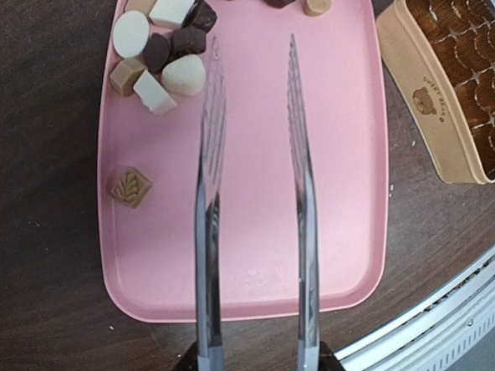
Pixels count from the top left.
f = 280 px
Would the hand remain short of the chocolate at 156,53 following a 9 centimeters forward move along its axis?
yes
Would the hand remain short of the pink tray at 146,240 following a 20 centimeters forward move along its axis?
no
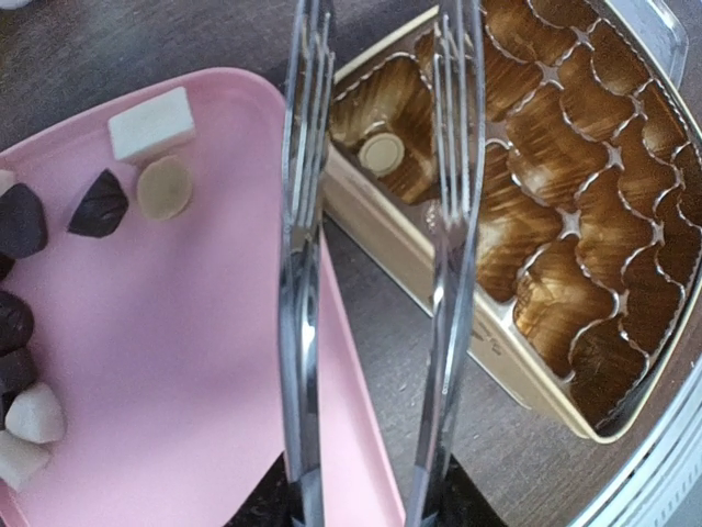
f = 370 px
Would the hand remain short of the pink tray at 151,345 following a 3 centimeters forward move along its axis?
yes
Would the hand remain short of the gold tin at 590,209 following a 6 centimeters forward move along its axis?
yes
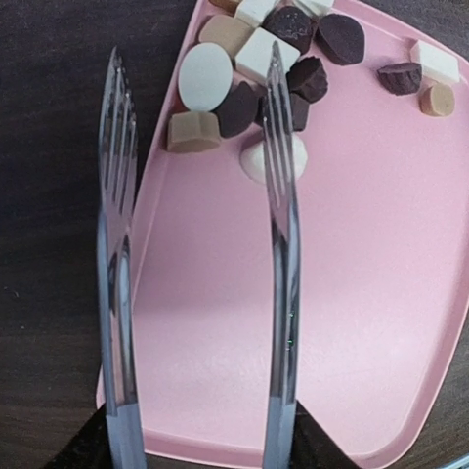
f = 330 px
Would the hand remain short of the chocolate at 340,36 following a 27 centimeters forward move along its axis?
no
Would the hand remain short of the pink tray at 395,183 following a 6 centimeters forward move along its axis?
yes
